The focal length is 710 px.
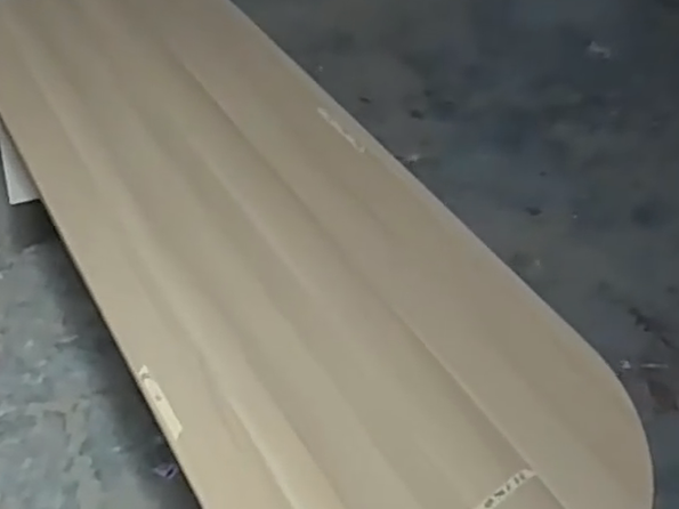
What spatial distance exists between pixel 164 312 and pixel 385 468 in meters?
0.557

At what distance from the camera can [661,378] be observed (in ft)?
6.063

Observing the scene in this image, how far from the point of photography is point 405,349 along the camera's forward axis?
1.440 meters

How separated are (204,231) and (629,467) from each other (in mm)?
1026

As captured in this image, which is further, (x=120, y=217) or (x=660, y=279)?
(x=660, y=279)

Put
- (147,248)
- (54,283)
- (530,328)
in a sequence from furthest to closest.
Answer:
(54,283) > (147,248) > (530,328)

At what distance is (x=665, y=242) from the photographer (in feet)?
7.392

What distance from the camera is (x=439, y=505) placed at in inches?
46.52

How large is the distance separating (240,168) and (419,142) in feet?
3.258

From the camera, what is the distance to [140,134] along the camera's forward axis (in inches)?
77.15

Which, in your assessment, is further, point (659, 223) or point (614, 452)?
point (659, 223)

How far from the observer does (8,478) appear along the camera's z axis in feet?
5.583

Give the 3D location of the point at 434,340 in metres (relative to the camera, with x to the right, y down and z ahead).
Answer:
(0.200, 0.182, 1.481)

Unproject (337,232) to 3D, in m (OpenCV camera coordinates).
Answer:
(-0.004, -0.050, 1.676)

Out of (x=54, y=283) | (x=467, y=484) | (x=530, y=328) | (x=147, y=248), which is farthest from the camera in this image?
(x=54, y=283)

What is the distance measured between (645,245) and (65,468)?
1832 mm

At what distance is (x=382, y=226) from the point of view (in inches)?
65.79

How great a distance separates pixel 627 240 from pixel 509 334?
1079mm

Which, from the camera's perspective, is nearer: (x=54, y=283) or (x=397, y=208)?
(x=397, y=208)

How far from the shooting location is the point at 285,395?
4.375ft

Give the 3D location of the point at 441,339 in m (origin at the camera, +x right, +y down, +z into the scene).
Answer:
(0.214, 0.179, 1.479)

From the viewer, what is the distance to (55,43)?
2306 millimetres

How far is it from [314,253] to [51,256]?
1.011 m
